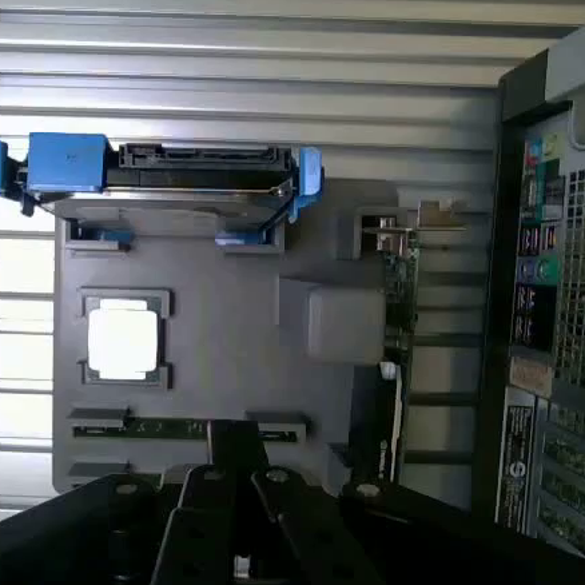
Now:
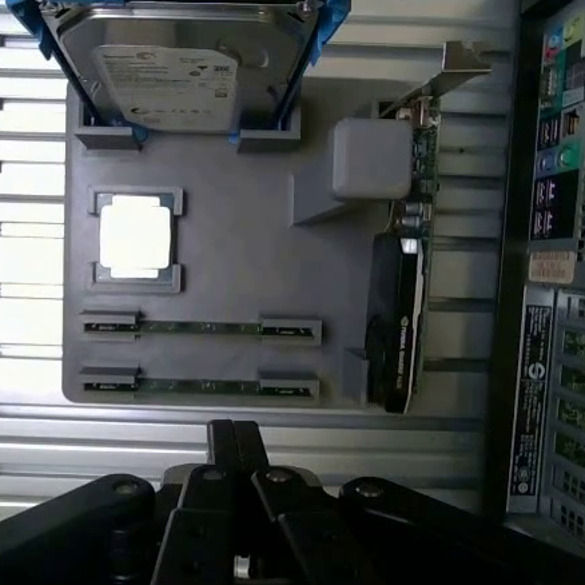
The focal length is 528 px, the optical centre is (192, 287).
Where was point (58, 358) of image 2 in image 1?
[48, 450]
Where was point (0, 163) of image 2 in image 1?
out of view
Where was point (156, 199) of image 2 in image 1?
[143, 303]
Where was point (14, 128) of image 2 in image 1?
[3, 227]
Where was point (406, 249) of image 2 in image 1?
[385, 373]
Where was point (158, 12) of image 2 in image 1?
[135, 194]
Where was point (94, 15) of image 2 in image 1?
[72, 196]
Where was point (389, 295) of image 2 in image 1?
[369, 415]
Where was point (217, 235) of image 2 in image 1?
[203, 335]
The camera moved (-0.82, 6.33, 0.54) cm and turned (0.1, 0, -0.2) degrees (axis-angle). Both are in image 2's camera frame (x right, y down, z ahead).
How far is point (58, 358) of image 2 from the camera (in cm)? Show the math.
In image 1: (48, 450)
Lens distortion: small
With the camera's turn undone = (48, 450) rotated by (-0.1, 0, 0.2) degrees = (47, 451)
Shift in y = 451 - 358 = 93 px
Pixels from centre = 451 - 287 = 164 px
Depth = (focal length × move down - pixels from centre × move ahead) / shift = (528 × 6.33 - 164 × 0.54) / 93 = (3342.24 - 88.56) / 93 = 3253.68 / 93 = 35.0 cm
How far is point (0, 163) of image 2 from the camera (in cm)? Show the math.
In image 1: out of view, so can't triangulate
Depth by eye ≈ 34.0 cm
